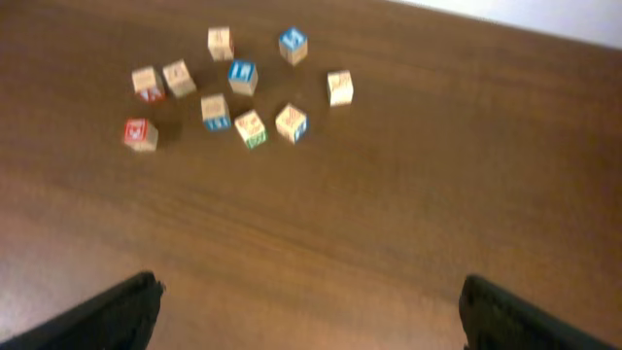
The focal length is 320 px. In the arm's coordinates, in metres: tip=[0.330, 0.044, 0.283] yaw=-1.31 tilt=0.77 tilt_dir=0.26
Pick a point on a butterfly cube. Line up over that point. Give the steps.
Butterfly cube: pixel (293, 124)
Spot straight below the gripper: (308, 287)
Gap right in the image ≈ -0.022 m
Gap up in the image ≈ 0.193 m
Image right, in the arm's axes = (cos(yaw), sin(yaw)) = (cos(-1.31), sin(-1.31)) = (0.258, -0.966)
Image up, in the arm's axes = (-sin(yaw), cos(yaw)) = (0.966, 0.258)
Move = gap right · image right + gap up · image up = -0.022 · (0.258, -0.966) + 0.193 · (0.966, 0.258) = (0.181, 0.071) m
Goal = tip + move = (0.330, 0.044) + (0.181, 0.071) = (0.511, 0.115) m
Distance to move = √(0.181² + 0.071²) = 0.194 m
Lined up already (within 0.02 m)? 0.194 ≥ 0.02, so no
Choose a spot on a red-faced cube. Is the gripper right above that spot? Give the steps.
Red-faced cube: pixel (141, 131)
Spot straight below the gripper: (308, 287)
Gap right in the image ≈ -0.216 m
Gap up in the image ≈ 0.184 m
Image right, in the arm's axes = (cos(yaw), sin(yaw)) = (cos(-1.31), sin(-1.31)) = (0.258, -0.966)
Image up, in the arm's axes = (-sin(yaw), cos(yaw)) = (0.966, 0.258)
Move = gap right · image right + gap up · image up = -0.216 · (0.258, -0.966) + 0.184 · (0.966, 0.258) = (0.122, 0.256) m
Goal = tip + move = (0.330, 0.044) + (0.122, 0.256) = (0.452, 0.300) m
Distance to move = √(0.122² + 0.256²) = 0.284 m
Lined up (within 0.02 m)? 0.284 ≥ 0.02, so no
